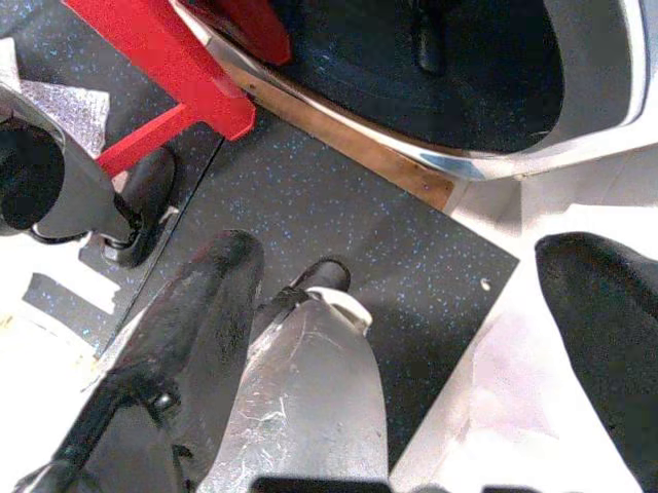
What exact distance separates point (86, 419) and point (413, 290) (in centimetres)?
58.9

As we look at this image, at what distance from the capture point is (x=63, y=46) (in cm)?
60.8

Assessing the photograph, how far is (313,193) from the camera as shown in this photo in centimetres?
62.4

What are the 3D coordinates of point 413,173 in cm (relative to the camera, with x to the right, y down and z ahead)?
(13.2, -9.9, 67.5)

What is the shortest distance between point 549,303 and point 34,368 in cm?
79.1

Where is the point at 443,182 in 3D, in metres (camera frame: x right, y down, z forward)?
(0.183, -0.084, 0.678)

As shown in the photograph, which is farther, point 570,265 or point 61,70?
point 61,70

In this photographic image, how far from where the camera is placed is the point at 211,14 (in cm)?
47.0

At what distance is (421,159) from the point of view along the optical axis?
63.9 cm

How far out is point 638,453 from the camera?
0.225 feet

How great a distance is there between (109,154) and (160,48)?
0.163 m

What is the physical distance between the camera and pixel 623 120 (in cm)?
20.7

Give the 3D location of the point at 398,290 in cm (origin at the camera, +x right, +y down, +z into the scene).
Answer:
(9.8, 9.0, 62.0)

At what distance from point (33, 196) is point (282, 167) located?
36.8 centimetres

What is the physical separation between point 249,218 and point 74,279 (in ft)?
0.980

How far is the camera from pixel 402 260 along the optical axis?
621 millimetres

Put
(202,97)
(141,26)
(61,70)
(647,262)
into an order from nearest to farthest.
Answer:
(647,262) → (141,26) → (202,97) → (61,70)

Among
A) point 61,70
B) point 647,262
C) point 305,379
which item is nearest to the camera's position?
point 647,262

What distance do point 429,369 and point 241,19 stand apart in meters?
0.552

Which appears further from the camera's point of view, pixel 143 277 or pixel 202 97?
pixel 143 277

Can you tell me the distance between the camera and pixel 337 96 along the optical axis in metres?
0.554

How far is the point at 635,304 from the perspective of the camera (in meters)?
0.067

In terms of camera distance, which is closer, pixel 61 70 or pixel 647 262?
pixel 647 262
